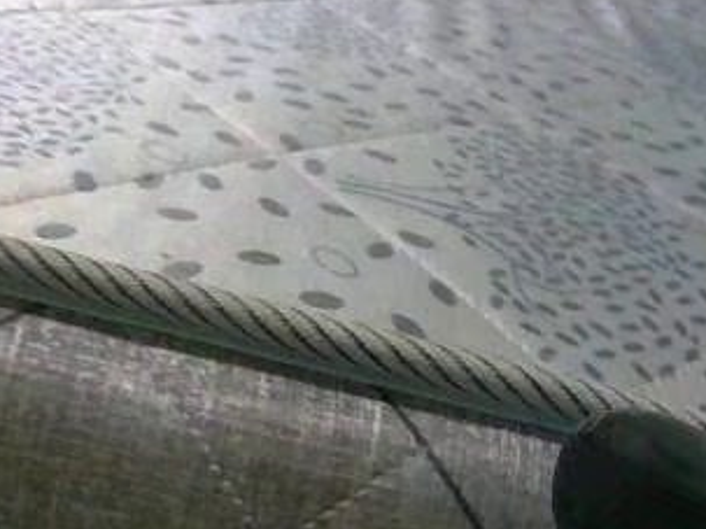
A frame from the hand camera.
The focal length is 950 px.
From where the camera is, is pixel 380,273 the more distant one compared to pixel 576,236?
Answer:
no
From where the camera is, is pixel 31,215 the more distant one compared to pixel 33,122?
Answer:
no
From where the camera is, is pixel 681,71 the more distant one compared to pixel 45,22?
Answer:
yes
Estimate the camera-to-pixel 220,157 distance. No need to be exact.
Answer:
24 cm
